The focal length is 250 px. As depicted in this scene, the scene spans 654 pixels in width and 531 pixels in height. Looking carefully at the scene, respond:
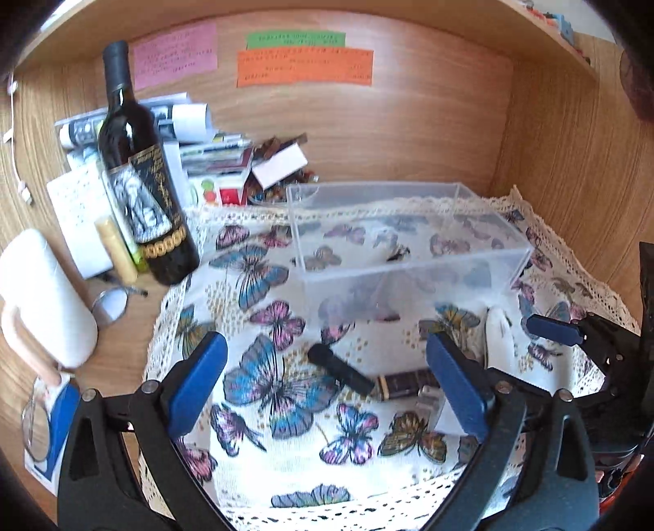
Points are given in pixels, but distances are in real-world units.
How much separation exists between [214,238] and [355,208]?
0.677 ft

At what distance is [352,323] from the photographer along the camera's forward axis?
232 mm

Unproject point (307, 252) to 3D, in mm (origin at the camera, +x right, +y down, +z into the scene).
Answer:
(-25, -14, 309)

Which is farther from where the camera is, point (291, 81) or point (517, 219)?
point (517, 219)

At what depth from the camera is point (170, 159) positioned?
0.23 meters

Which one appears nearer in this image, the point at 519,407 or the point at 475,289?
the point at 519,407

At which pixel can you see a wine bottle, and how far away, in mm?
(141,172), 178 mm

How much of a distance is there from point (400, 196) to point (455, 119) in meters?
0.22

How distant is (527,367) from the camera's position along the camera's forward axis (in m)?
0.18

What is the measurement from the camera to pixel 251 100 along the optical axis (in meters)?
0.31

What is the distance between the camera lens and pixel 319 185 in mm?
299

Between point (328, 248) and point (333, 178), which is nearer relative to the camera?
point (328, 248)

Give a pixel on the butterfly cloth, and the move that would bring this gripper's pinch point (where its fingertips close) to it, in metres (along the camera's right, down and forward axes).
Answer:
(282, 413), offset (-0.034, 0.078, 0.034)

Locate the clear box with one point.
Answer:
(409, 233)

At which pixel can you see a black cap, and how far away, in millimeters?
(339, 374), 181 millimeters

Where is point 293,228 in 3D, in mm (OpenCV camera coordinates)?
(-30, -31, 219)

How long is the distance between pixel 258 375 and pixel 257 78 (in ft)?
1.27

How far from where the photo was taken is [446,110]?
363 millimetres

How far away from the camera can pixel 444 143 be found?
40.7 cm

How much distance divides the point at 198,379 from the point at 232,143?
27.6cm

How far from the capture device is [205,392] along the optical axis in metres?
0.08
